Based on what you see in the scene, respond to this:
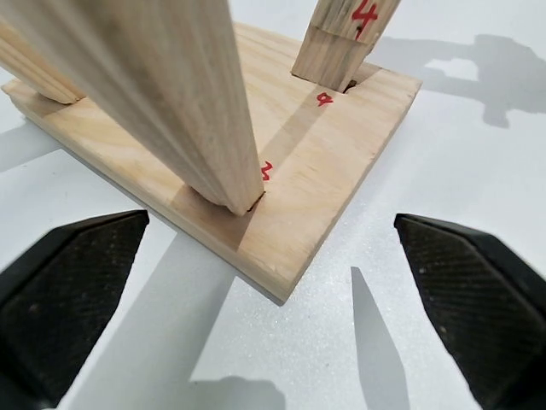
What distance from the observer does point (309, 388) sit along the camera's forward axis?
0.361 feet

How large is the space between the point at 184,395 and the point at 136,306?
0.048 meters

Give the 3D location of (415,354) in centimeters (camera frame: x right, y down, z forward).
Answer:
(6.3, 6.2, 11.3)

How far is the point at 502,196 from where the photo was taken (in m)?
0.144

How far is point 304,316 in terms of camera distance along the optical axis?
123 mm

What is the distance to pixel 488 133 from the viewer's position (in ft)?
0.544

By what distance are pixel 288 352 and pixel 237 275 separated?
0.043 meters

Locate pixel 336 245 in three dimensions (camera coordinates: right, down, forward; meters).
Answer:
(0.035, 0.018, 0.138)

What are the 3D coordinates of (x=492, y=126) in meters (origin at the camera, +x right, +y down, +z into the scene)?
(0.144, -0.055, 0.168)

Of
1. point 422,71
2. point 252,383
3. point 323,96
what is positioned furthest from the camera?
point 422,71

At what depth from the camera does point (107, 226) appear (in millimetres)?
77

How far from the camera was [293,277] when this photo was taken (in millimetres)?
106

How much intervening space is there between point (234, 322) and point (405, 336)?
0.257ft

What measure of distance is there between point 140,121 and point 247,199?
0.059 m

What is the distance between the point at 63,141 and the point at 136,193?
2.93 inches

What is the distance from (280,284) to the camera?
107 millimetres

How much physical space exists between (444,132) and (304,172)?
117 millimetres

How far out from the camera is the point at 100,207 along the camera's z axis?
15.8 centimetres

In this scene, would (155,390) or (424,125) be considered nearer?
(155,390)

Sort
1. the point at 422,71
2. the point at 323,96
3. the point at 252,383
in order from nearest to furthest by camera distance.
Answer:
the point at 252,383 < the point at 323,96 < the point at 422,71

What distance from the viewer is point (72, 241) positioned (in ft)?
0.211

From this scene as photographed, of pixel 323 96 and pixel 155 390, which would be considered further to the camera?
pixel 323 96

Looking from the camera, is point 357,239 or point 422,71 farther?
point 422,71
